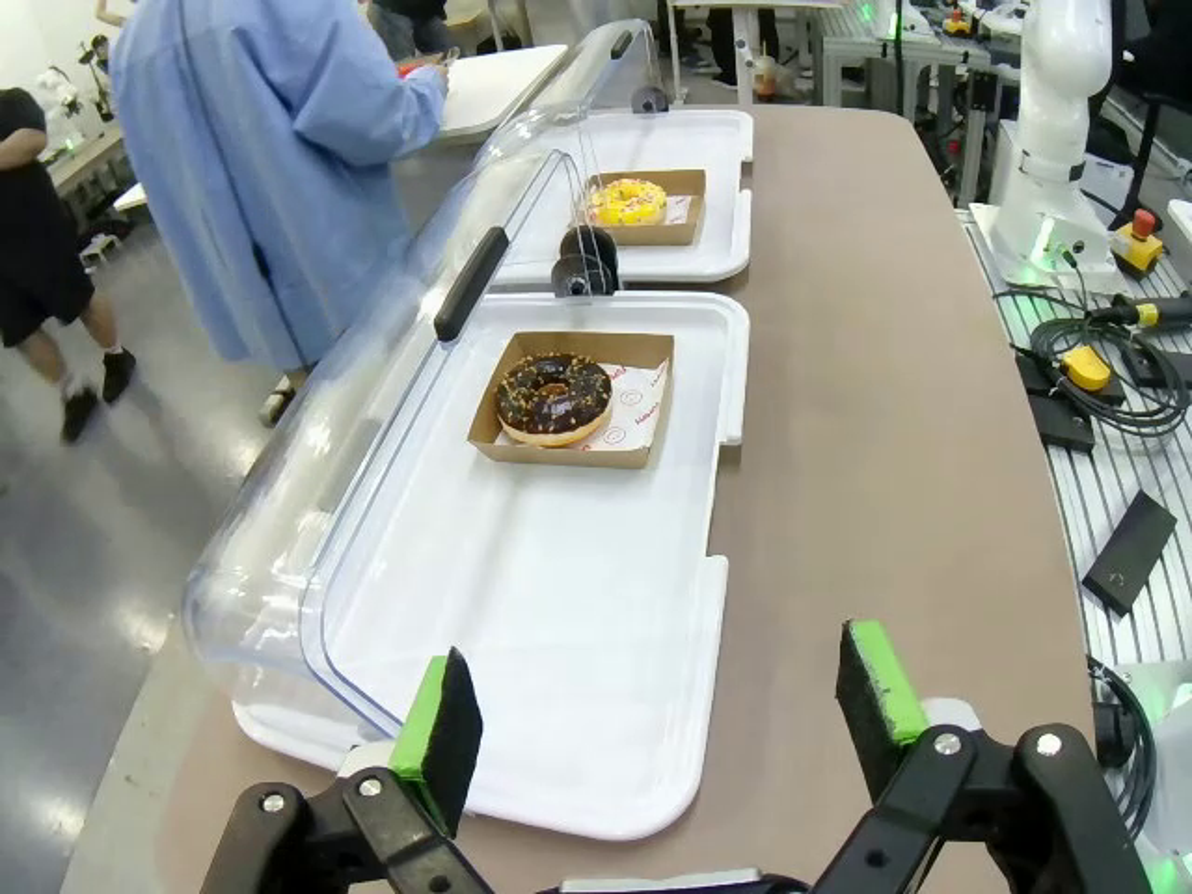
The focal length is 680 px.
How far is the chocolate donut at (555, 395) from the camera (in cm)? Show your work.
Actual size ~ 9.0 cm
Edge pixels: (496, 400), (609, 400)
Size in the image = 609 - 496 = 113 px
Distance from the camera = focal length * actual size / size in the image = 680 * 9.0 / 113 = 54.2 cm
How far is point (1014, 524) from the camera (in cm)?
42.0
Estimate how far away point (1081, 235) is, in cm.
76.7
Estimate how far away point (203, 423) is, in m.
2.051
